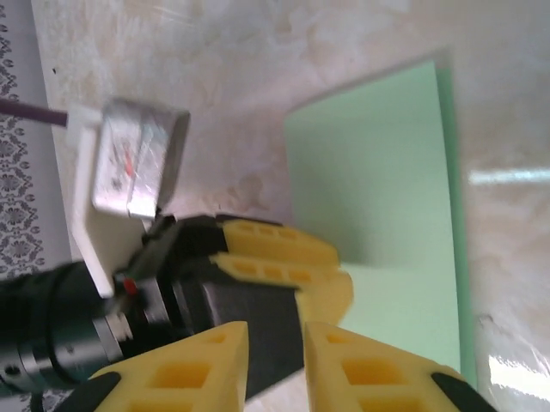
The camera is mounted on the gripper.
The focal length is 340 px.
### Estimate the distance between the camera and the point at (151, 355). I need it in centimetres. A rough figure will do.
7 cm

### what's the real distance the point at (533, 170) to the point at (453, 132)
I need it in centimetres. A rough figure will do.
3 cm

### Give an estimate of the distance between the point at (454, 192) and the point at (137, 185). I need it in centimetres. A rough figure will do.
13 cm

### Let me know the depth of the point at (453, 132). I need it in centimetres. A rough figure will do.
14 cm

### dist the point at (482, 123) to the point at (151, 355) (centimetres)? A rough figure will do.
14 cm

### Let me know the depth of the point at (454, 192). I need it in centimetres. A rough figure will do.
15 cm

